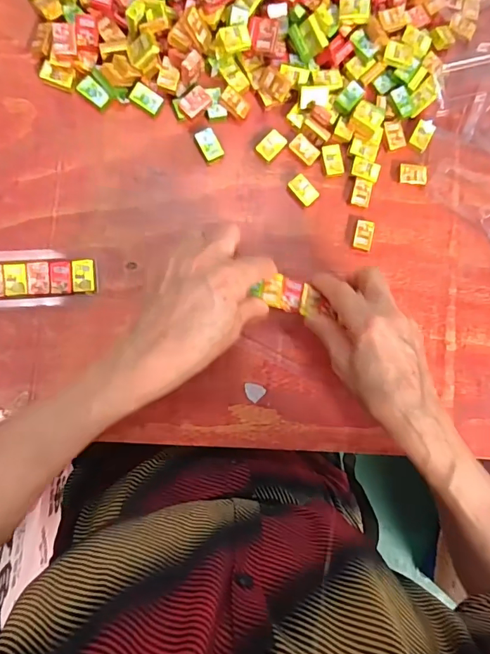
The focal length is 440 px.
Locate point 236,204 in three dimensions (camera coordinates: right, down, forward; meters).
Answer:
(-0.007, -0.107, 0.393)

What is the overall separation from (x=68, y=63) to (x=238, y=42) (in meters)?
0.139

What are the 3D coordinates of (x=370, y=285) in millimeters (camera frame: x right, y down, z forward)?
(93, -30, 326)

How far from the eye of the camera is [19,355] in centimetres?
36.1

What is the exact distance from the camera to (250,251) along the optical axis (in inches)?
15.47

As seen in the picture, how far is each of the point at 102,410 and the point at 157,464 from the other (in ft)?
0.526

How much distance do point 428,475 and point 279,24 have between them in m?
0.379

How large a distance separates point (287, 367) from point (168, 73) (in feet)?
0.876

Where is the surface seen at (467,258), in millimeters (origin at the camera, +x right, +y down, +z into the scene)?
(212, -65, 420)

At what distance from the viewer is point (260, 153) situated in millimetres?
393

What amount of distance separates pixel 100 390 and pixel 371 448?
0.242m

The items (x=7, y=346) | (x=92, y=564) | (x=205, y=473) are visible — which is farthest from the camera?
(x=205, y=473)

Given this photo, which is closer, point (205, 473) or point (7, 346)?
point (7, 346)

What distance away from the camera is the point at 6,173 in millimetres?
373

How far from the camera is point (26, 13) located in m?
0.380

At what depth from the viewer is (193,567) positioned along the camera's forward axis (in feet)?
0.876

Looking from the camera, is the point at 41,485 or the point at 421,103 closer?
the point at 41,485

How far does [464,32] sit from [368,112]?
14.2 centimetres

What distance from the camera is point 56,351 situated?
14.42 inches

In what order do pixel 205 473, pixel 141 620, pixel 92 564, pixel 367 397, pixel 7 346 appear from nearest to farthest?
1. pixel 141 620
2. pixel 92 564
3. pixel 367 397
4. pixel 7 346
5. pixel 205 473

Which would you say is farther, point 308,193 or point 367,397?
point 308,193

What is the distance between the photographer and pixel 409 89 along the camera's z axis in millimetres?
408

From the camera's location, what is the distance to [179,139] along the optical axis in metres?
0.391
